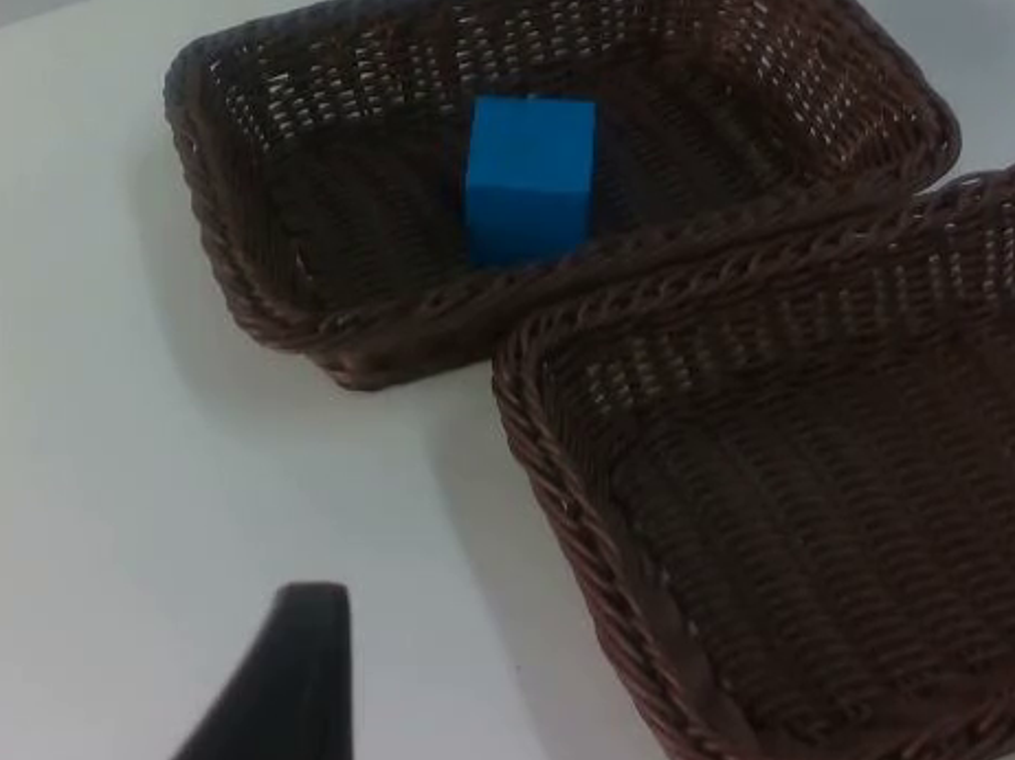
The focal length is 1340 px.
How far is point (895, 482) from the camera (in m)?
0.491
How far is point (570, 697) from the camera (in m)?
0.458
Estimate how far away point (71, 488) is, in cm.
52.8
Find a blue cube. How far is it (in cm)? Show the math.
Position in the image: (532, 146)
Edges: (466, 180), (591, 184)
Size in pixels = √((591 − 466)² + (184 − 180)²) = 125 px
Real size ≈ 4.9 cm
Depth = focal length × real size ÷ size in pixels = 1340 × 4.9 ÷ 125 = 52.5 cm
